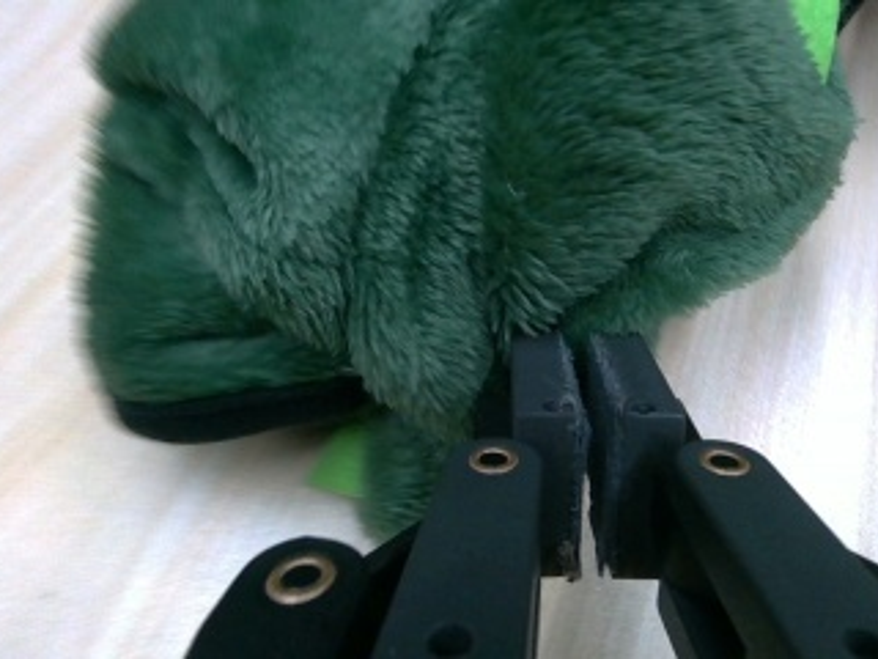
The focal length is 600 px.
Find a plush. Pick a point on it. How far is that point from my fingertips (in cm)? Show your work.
Where the fingertips would meet: pixel (572, 363), depth ≈ 11.2 cm
Plush: pixel (407, 182), depth ≈ 8.7 cm
Ahead = object depth − fingertip depth = 8.7 − 11.2 = -2.5 cm
Right of the fingertips ≈ -2.7 cm
Down from the fingertips ≈ -2.8 cm
Straight-line distance = √(ahead² + right² + down²) = √((-2.5)² + (-2.7)² + (-2.8)²) = 4.6 cm
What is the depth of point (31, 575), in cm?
10.3
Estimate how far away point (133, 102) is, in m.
0.09
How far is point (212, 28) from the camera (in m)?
0.09
